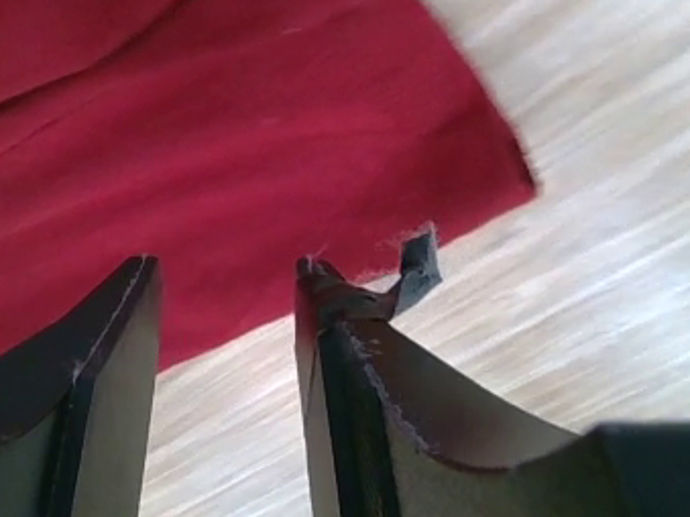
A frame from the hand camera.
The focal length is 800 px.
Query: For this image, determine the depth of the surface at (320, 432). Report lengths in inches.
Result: Around 4.7 in.
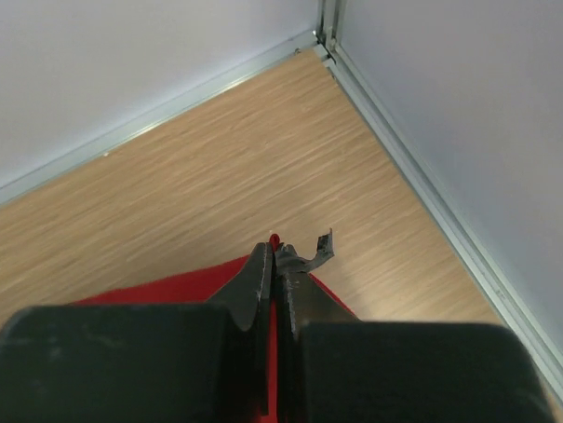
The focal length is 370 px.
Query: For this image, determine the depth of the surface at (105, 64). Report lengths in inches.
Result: Around 16.7 in.
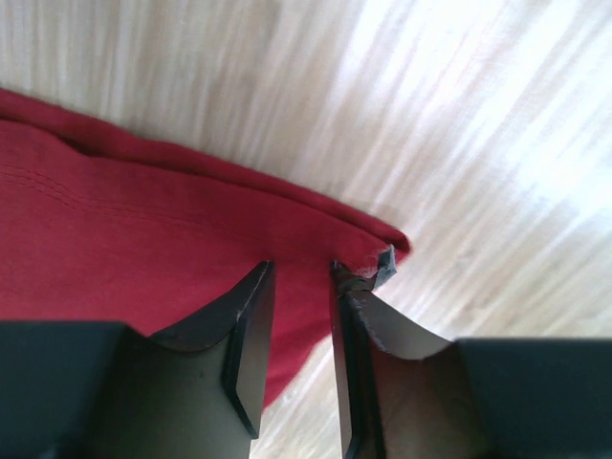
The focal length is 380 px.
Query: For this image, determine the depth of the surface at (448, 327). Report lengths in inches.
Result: Around 7.5 in.
